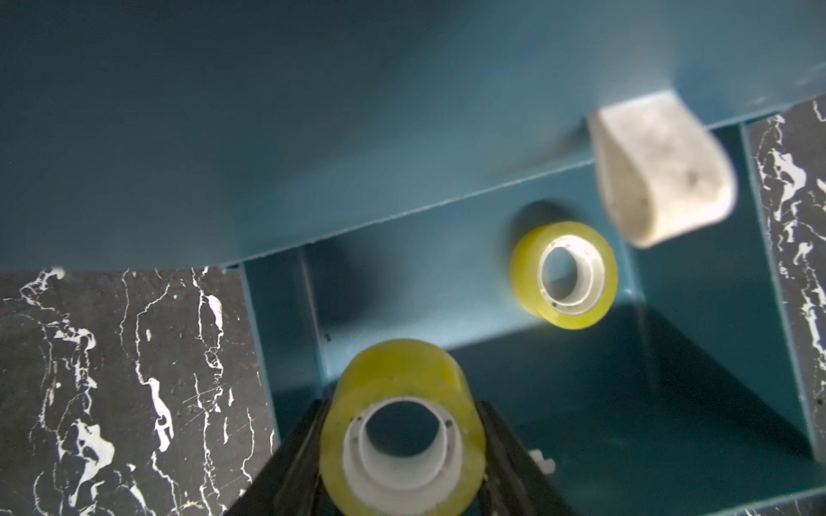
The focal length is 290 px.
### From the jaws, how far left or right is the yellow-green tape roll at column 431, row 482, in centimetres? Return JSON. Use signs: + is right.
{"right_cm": 0.7}

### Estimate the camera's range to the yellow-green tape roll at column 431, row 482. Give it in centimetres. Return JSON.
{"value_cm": 7.9}

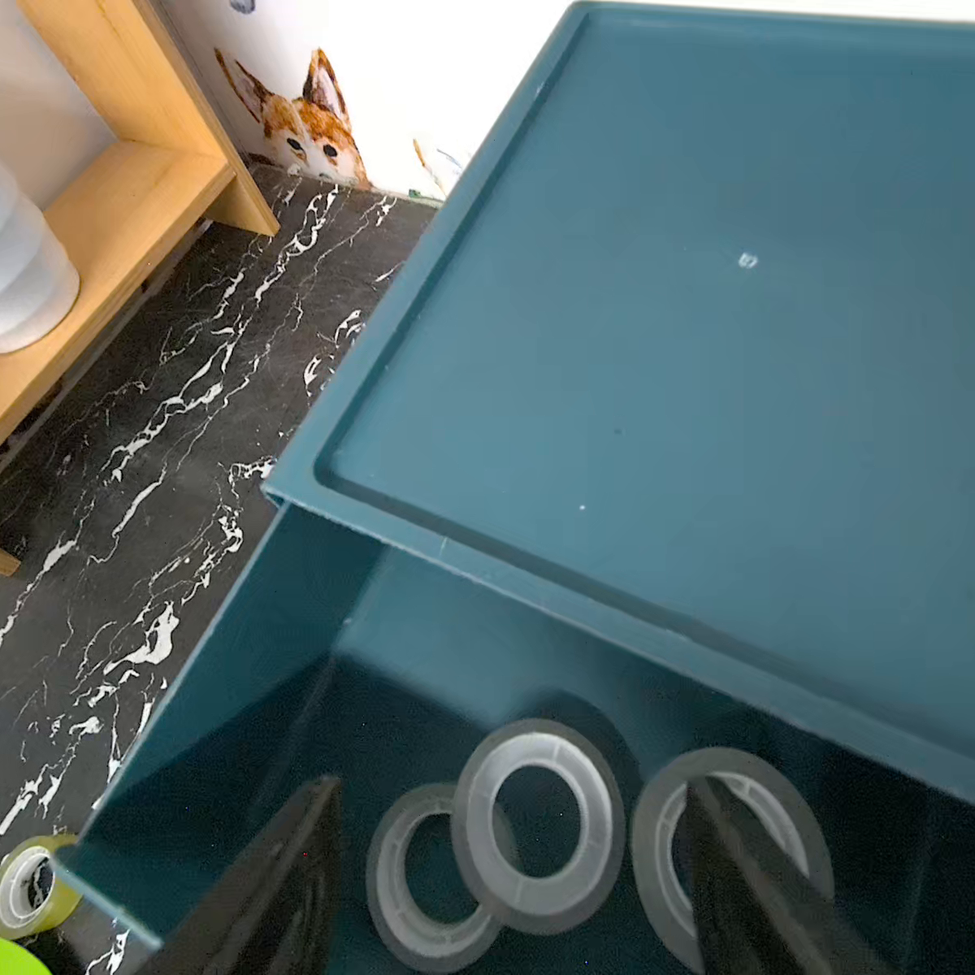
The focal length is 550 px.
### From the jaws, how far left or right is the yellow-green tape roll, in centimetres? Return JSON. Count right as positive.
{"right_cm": -27.6}

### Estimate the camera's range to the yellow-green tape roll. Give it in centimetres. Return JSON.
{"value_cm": 31.3}

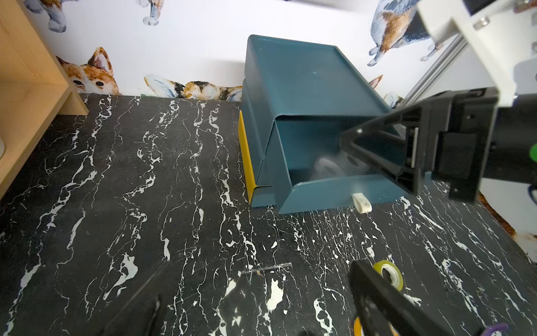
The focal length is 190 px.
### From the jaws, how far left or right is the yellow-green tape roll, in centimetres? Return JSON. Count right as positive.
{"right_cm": 23.8}

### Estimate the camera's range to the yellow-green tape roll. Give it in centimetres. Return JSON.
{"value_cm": 36.0}

